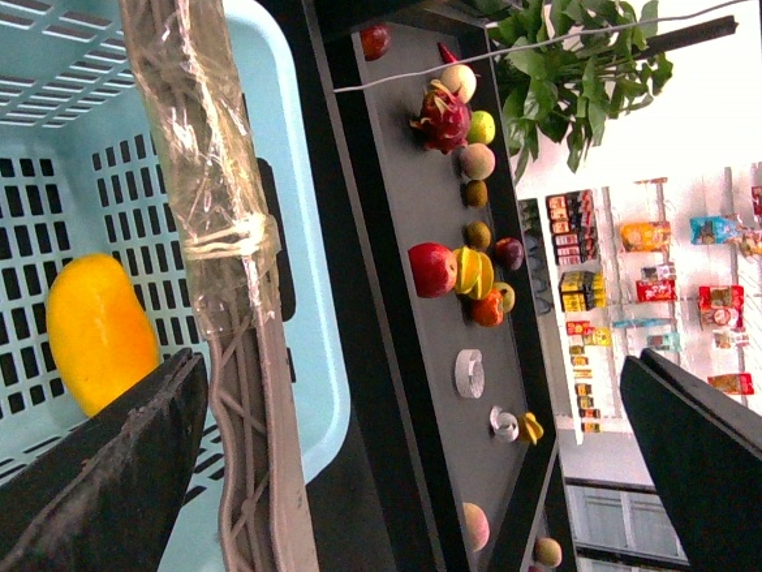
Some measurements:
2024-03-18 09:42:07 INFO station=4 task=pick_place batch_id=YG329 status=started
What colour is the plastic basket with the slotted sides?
Light blue
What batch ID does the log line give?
The batch ID is YG329.
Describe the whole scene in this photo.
A slotted plastic basket holding a yellow fruit-like item is close to the camera, with a bar wrapped in clear tape in front of it. Beyond it is a dark surface with assorted fruit and a couple of white round objects. Farther back are a leafy green plant and shelves of colourful packaged goods, and the whole view is tilted.
Does reaching the tape-wrapped handle at [206, 206] mean moving the hand left or right?
left
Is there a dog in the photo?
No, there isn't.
Up-down offset from the TCP line to the tape-wrapped handle at [206, 206], per the wrist camera, in cm? Roughly is fine.
up by 3 centimeters
